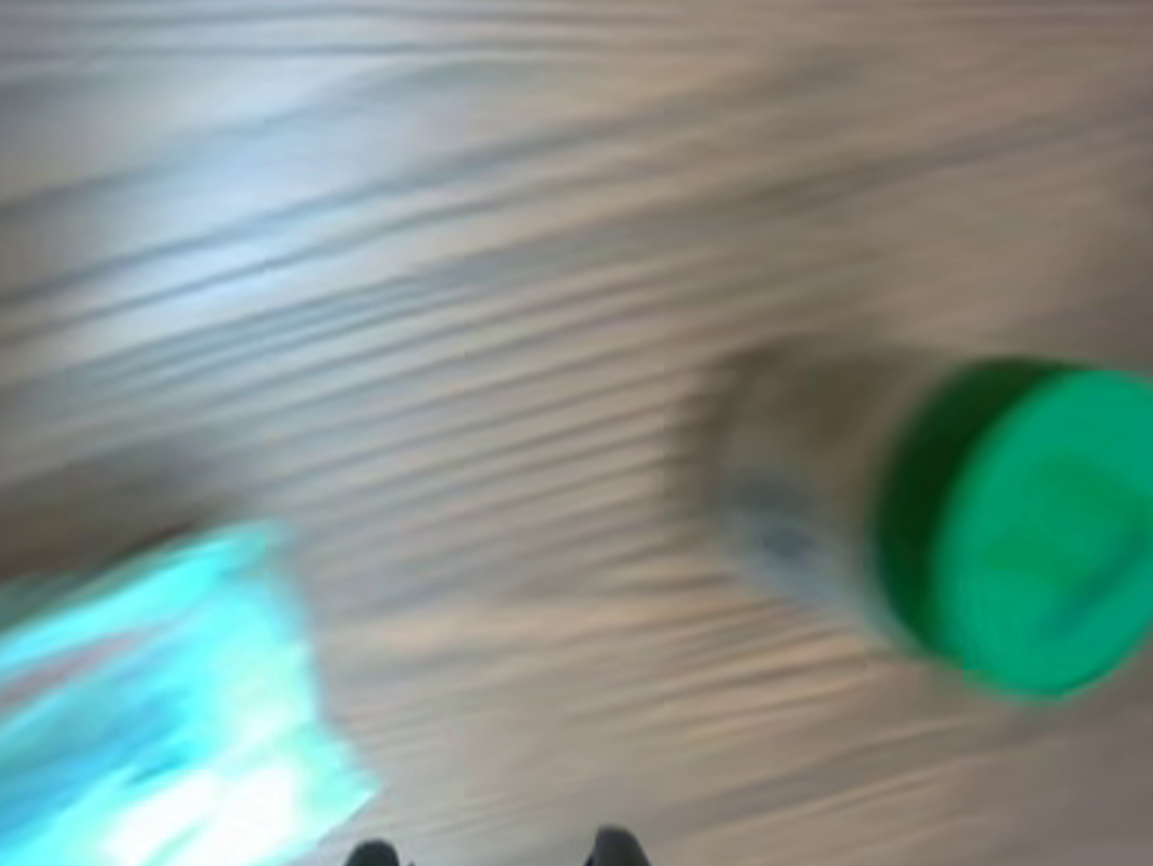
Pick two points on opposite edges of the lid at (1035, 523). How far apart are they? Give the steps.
Real size: about 6.0 cm
Edge pixels: (1010, 689), (1059, 366)
Size in the image = sqrt((1059 - 1010)^2 + (689 - 366)^2) = 327 px
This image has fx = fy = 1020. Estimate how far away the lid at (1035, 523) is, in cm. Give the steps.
Distance = focal length * real size / size in the image = 1020 * 6.0 / 327 = 18.7 cm
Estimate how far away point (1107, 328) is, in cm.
29.4
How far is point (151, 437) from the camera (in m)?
0.20
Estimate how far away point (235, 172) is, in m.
0.20
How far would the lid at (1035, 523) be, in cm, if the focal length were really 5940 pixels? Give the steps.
Distance = focal length * real size / size in the image = 5940 * 6.0 / 327 = 109.0 cm
